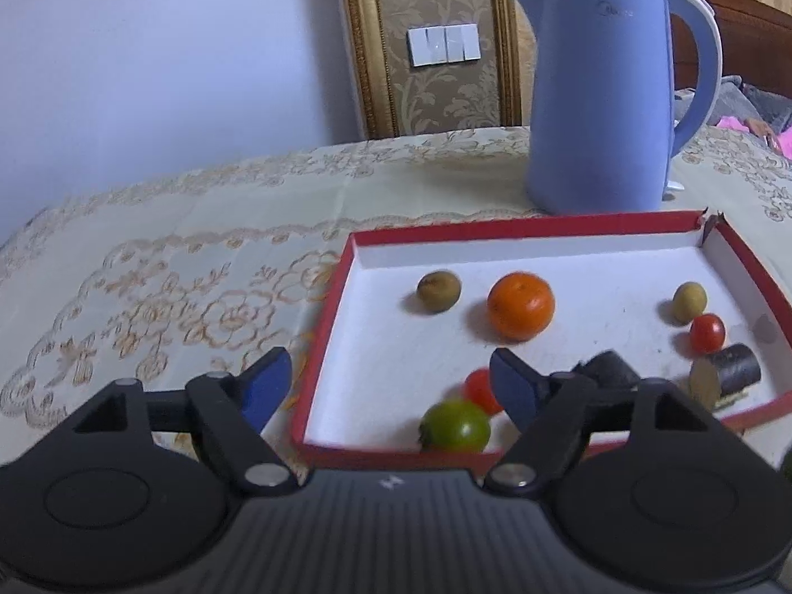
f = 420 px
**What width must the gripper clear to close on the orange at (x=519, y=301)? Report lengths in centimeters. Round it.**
4 centimeters

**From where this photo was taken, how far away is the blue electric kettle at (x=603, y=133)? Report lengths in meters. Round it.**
0.32 meters

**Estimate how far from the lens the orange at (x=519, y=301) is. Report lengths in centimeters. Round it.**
25 centimeters

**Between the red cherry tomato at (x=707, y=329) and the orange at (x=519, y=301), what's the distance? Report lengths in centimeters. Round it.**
13 centimeters

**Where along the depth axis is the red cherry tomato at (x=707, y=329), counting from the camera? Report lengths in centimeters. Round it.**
21 centimeters

